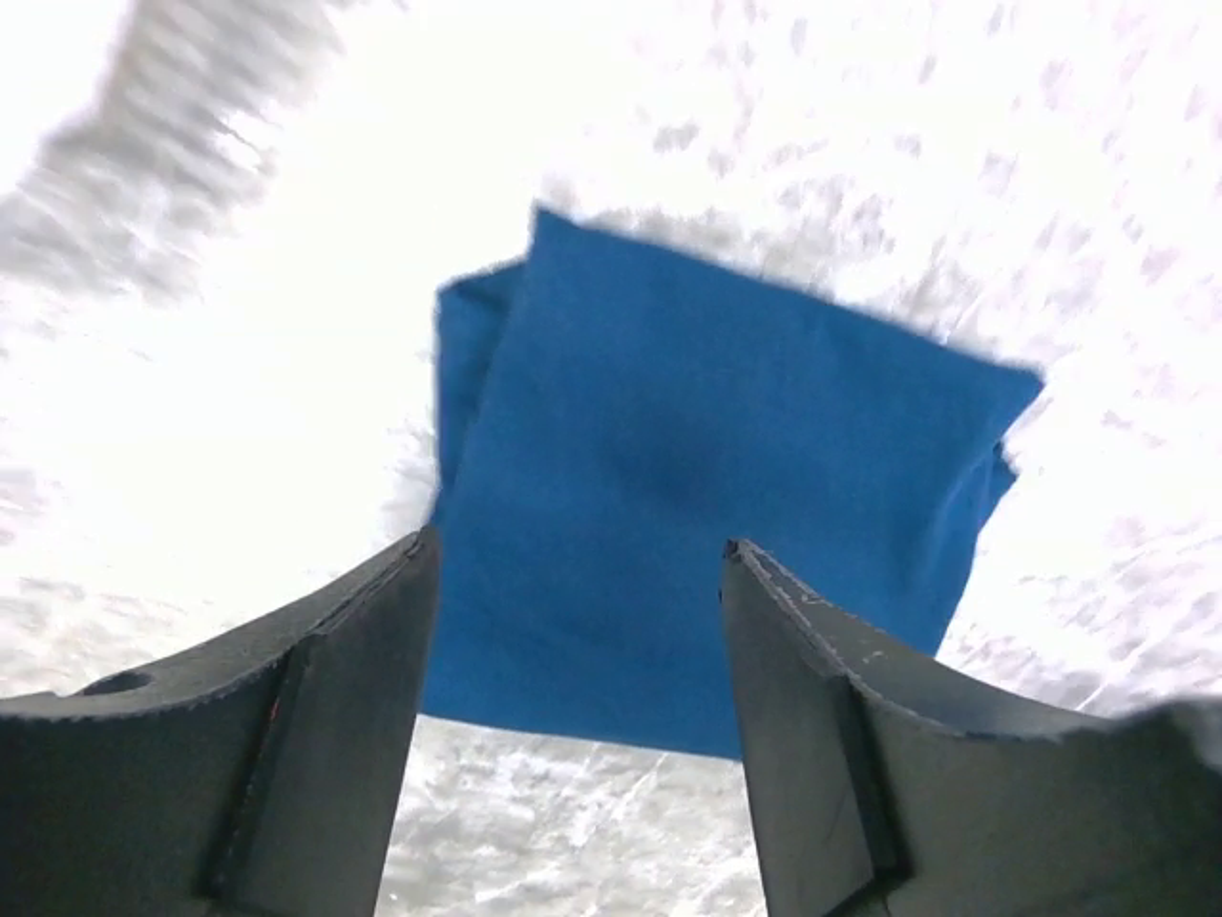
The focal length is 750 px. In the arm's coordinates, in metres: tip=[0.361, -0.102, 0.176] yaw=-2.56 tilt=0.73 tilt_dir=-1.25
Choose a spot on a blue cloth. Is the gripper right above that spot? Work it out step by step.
Blue cloth: pixel (652, 405)
Spot straight below the gripper: (514, 447)
Offset right in the image ≈ 0.056 m
Offset up in the image ≈ 0.014 m
Image right, in the arm's axes = (cos(yaw), sin(yaw)) = (cos(-2.56), sin(-2.56)) = (-0.836, -0.549)
Image up, in the arm's axes = (-sin(yaw), cos(yaw)) = (0.549, -0.836)
Move = offset right * image right + offset up * image up = 0.056 * (-0.836, -0.549) + 0.014 * (0.549, -0.836) = (-0.039, -0.042) m
Goal = tip + move = (0.361, -0.102) + (-0.039, -0.042) = (0.322, -0.144) m
Length of the move = sqrt((-0.039)^2 + (-0.042)^2) = 0.057 m
Lined up (within 0.02 m)? 0.057 >= 0.02, so no
